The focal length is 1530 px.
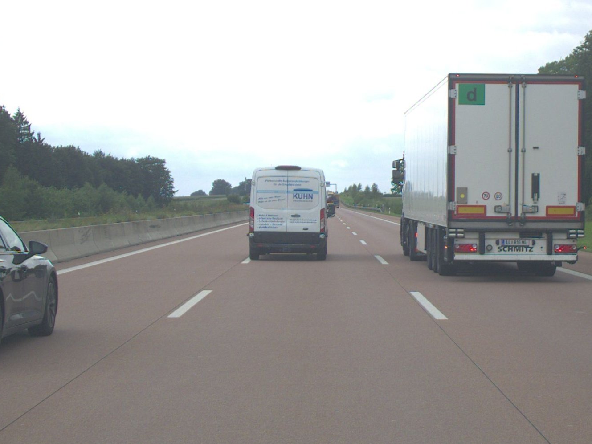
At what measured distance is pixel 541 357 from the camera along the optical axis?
14949 mm

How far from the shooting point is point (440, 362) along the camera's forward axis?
14561 millimetres

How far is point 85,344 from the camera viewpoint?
16.2 metres

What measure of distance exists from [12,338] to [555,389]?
213 inches

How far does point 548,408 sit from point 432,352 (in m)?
4.18

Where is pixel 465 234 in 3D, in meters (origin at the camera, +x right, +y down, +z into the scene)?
(3.35, 0.26, 30.04)

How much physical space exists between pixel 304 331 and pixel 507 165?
1069cm

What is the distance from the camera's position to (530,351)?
15590 millimetres

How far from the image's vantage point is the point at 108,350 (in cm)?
1570

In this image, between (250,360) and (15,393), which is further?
(250,360)

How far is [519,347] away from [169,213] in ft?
159

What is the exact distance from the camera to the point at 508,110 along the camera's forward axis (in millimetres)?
27518

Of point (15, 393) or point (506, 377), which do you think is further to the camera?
point (506, 377)

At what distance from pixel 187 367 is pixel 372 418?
353cm

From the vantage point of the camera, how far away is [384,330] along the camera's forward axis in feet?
59.6

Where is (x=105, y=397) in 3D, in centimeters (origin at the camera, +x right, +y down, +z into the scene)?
(-148, 136, 1190)

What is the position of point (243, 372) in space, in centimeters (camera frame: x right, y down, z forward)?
(-46, 134, 1361)

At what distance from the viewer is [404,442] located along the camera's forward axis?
9769mm

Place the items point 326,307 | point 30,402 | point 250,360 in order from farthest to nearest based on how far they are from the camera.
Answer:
1. point 326,307
2. point 250,360
3. point 30,402

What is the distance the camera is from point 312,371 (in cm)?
1378

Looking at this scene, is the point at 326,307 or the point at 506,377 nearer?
the point at 506,377

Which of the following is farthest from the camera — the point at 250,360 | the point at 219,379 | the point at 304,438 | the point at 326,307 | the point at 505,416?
the point at 326,307

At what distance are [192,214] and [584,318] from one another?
175ft
